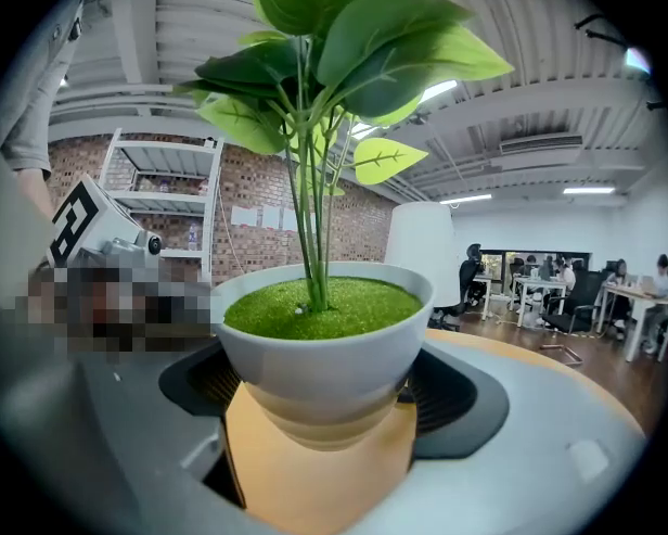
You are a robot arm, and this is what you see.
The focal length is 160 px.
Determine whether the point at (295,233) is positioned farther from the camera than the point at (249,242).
Yep
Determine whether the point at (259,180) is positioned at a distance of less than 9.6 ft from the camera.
Yep
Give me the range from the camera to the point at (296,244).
7.1 ft
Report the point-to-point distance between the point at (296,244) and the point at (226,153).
4.8 ft
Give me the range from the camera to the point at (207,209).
3.3 ft
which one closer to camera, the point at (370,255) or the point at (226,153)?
The point at (226,153)
